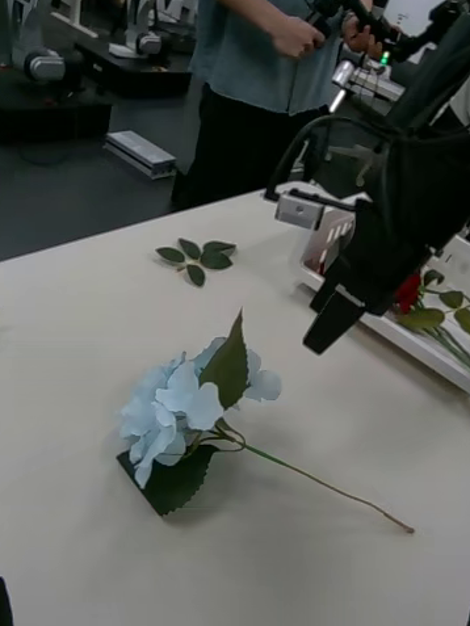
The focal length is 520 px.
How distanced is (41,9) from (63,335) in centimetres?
257.3

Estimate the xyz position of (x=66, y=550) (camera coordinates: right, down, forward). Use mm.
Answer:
(-133, 188, 398)

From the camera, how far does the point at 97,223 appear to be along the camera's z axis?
2.28 meters

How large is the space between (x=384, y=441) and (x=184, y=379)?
294 millimetres

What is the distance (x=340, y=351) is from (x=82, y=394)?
36.3 centimetres

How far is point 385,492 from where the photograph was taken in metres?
0.54

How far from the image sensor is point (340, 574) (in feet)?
1.47

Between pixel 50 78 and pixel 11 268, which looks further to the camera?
pixel 50 78

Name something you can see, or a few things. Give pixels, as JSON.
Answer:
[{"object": "red flower", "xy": [408, 294]}]

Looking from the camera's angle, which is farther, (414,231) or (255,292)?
(255,292)

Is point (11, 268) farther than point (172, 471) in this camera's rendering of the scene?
Yes

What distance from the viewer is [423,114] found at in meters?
0.40

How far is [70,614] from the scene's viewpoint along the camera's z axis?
362mm

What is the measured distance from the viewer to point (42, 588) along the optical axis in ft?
1.22

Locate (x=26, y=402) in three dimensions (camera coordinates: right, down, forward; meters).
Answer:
(-0.203, 0.088, 0.502)

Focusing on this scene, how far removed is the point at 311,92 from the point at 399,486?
46.99 inches

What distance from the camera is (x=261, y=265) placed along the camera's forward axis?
0.85 m

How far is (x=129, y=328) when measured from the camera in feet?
2.07
